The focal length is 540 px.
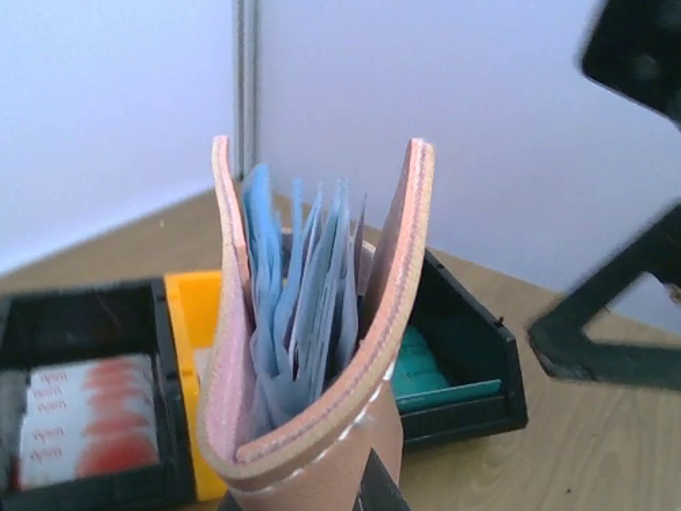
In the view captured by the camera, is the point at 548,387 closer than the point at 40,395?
No

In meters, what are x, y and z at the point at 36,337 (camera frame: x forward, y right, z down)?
(0.403, -0.240, 0.064)

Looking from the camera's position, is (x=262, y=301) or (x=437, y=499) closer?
(x=262, y=301)

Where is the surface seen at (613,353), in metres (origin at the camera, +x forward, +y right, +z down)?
(0.147, 0.074, 0.027)

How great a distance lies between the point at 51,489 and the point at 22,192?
0.380m

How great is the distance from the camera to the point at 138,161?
0.677 m

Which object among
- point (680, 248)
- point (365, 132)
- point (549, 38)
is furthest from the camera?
point (365, 132)

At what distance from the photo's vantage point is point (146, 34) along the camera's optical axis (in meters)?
0.625

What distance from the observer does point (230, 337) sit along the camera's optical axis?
0.225ft

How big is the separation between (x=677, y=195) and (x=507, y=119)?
0.190 meters

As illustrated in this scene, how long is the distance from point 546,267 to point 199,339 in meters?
0.429

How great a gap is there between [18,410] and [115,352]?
9.1 centimetres

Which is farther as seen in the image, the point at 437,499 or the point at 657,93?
the point at 437,499

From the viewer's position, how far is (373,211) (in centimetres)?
76.8

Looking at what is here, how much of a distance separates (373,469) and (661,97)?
0.533ft

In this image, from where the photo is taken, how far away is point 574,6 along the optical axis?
0.548 metres

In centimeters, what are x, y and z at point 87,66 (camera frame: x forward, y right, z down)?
(57.4, -27.3, -20.5)

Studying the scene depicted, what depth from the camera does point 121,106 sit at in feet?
2.064

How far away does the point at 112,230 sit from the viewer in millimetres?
659

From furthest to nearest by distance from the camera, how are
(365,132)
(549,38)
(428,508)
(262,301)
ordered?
1. (365,132)
2. (549,38)
3. (428,508)
4. (262,301)

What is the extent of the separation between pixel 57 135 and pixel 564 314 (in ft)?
1.890

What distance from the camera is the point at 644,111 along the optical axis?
54.9 cm

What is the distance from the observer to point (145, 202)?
709 millimetres
